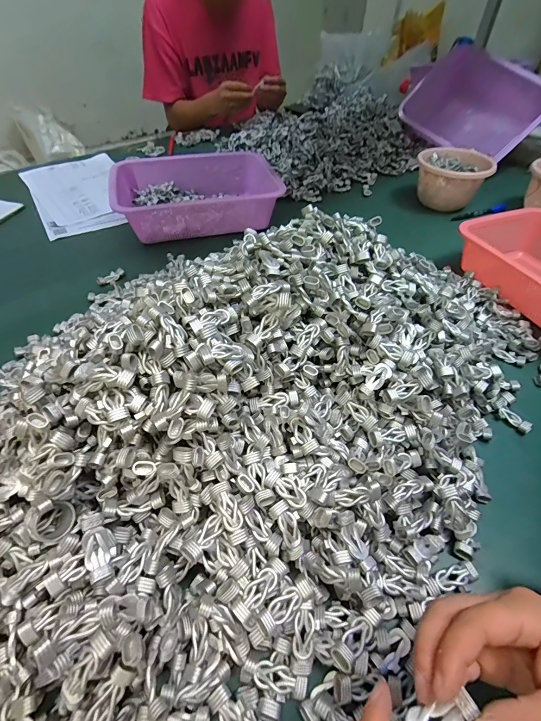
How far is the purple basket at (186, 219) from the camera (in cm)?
67.1
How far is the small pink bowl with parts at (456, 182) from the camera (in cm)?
73.1
